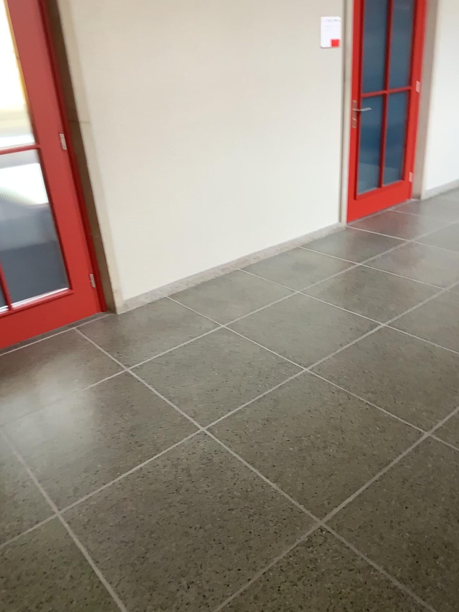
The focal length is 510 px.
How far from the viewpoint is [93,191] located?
3070mm

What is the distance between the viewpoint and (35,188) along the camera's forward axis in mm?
2898

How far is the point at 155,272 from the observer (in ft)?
11.6

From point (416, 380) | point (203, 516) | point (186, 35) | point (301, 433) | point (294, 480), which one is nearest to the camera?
point (203, 516)

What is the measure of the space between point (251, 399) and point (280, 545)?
0.83 m

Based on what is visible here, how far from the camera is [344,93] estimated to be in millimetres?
4254

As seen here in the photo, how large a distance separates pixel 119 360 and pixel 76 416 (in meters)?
0.49

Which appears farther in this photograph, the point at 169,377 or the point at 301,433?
the point at 169,377

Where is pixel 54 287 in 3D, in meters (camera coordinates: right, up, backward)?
(-1.09, 0.11, -3.15)

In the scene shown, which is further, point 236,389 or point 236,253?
point 236,253

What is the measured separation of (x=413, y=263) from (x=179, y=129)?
6.51 ft

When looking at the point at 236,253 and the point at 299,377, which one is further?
the point at 236,253

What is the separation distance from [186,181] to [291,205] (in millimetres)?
1088

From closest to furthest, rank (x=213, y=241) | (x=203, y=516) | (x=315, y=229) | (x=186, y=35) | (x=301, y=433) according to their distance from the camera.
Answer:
(x=203, y=516) → (x=301, y=433) → (x=186, y=35) → (x=213, y=241) → (x=315, y=229)

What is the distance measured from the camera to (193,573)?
1.63m

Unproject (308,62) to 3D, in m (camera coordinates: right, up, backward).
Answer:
(0.59, 1.84, -3.87)

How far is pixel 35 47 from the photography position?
2676 mm

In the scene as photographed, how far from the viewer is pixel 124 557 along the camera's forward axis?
1.71m

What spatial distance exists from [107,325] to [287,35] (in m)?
2.42

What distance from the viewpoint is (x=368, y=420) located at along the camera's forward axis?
2.26 metres

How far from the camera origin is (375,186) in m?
4.89

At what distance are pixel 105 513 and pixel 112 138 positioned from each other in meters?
2.13

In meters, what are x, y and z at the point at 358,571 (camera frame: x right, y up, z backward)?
(0.40, -0.84, -1.60)
